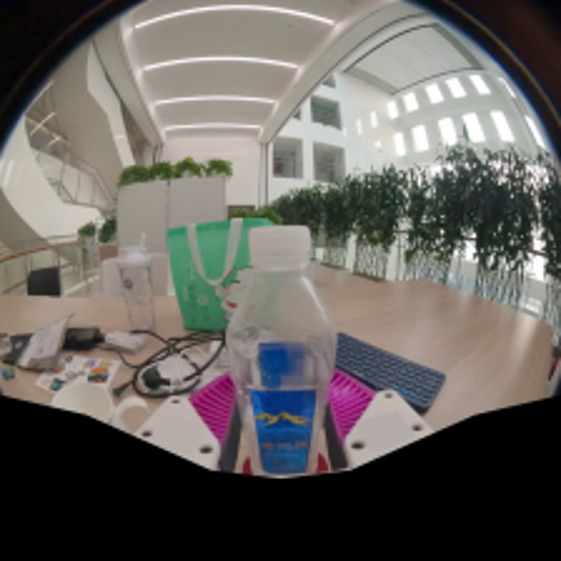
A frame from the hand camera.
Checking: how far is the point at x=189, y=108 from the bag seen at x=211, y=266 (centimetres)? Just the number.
785
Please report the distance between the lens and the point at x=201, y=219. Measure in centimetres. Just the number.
259
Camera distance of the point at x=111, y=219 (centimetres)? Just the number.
232
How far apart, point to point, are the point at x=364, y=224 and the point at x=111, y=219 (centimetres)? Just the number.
362
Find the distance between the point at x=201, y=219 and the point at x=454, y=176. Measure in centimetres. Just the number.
295
